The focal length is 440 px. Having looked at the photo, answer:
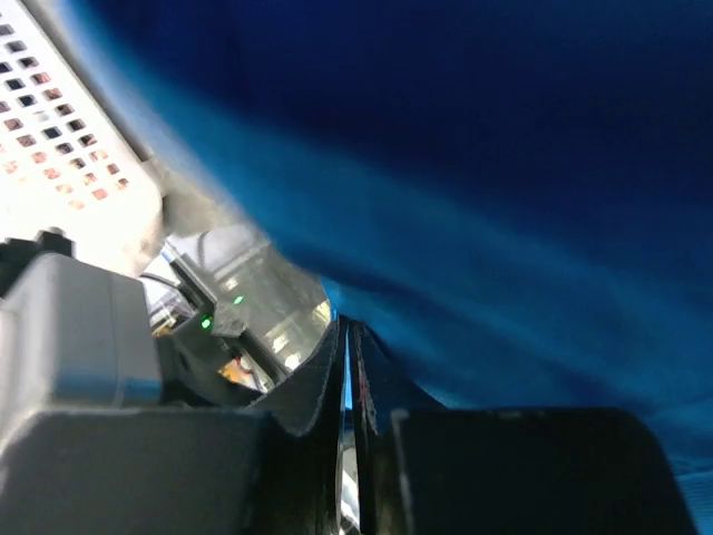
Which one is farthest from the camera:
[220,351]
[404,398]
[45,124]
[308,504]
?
[220,351]

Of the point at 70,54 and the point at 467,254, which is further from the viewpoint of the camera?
the point at 70,54

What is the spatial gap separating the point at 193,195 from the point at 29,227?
3.41 inches

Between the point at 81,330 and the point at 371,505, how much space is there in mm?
69

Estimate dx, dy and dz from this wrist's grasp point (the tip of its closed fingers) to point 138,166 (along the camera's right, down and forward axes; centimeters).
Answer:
(-13.3, -8.5, 12.2)

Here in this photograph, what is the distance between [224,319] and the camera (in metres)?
0.430

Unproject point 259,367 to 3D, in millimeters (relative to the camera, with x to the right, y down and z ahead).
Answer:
(-88, 91, 404)

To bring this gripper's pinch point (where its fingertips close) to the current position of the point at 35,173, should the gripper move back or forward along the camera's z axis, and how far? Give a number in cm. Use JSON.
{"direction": "forward", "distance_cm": 8.8}

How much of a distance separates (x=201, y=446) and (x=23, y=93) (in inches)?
11.62

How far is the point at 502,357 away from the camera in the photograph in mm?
109

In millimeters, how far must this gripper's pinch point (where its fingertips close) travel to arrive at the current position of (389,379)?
56

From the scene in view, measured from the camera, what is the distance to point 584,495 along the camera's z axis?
0.031 m

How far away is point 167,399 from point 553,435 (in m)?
0.144

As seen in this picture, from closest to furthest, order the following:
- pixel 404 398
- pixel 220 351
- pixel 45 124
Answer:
pixel 404 398 → pixel 45 124 → pixel 220 351

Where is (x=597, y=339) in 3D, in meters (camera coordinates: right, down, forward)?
(0.050, 0.014, 0.088)

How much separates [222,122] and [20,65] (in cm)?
20.3

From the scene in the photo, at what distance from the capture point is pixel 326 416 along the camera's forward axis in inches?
2.98

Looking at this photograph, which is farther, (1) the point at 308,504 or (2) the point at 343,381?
(2) the point at 343,381

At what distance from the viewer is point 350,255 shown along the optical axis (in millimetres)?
128

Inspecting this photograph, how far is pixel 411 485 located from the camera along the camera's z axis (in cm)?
3.1

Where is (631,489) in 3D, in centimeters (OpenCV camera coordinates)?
(2.0, 1.6, 3.1)

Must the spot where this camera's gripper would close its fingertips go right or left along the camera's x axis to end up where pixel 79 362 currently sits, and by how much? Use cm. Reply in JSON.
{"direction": "left", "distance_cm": 5.2}

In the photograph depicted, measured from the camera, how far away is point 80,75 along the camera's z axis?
0.264 meters

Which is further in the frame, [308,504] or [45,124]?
[45,124]

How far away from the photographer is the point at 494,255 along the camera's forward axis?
94 millimetres

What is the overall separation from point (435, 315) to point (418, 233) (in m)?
0.025

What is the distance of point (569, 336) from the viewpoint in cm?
9.2
